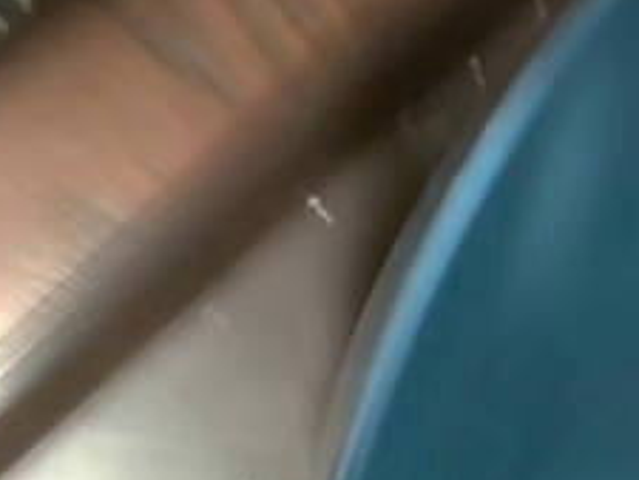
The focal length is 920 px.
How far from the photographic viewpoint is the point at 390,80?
0.482 ft

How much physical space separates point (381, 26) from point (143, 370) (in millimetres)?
67

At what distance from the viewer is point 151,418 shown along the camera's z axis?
14.9cm

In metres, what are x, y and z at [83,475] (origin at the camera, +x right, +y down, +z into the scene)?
(-0.039, 0.039, 0.149)

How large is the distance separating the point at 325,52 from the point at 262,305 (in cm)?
4.1

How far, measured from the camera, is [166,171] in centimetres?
14.7

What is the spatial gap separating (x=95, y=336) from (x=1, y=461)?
27 mm

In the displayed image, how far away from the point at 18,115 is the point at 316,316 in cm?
5.7

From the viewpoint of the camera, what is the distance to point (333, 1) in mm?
146

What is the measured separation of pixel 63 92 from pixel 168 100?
0.66 inches

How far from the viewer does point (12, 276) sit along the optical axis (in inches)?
5.80

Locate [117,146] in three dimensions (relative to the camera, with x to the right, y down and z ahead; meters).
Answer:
(-0.032, -0.015, 0.146)

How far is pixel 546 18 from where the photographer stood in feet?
0.480

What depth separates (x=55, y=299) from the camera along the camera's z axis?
148mm

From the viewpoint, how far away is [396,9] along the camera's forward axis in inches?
5.79

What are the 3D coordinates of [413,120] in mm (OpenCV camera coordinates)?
(14, -18, 147)

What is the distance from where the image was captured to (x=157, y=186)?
147 millimetres
